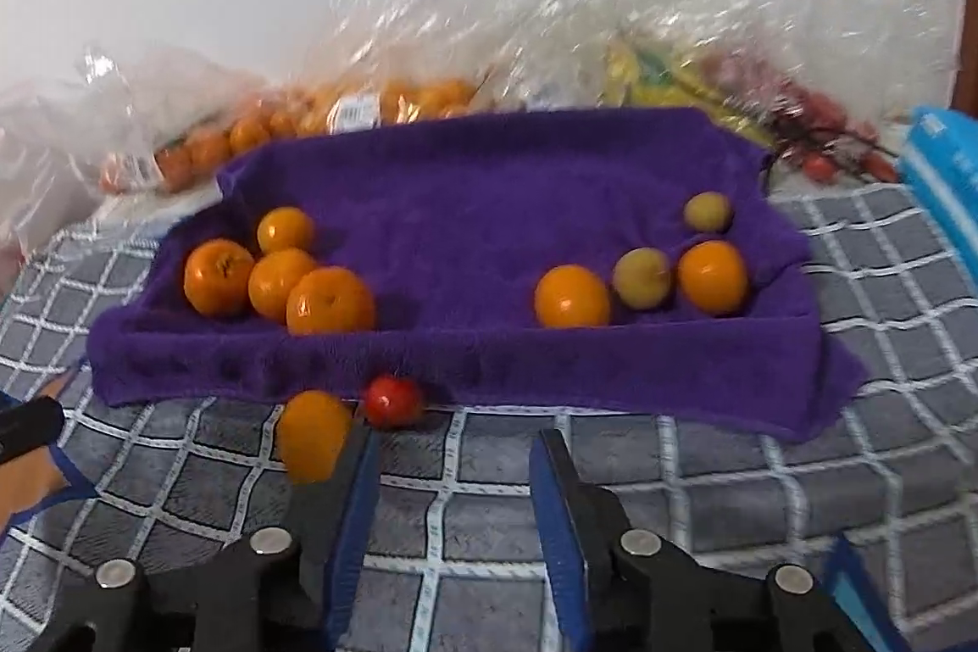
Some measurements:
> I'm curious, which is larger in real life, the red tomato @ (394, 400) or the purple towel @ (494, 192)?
purple towel
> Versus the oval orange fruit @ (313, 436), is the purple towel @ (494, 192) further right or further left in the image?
right
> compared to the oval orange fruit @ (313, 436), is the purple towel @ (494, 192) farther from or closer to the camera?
farther
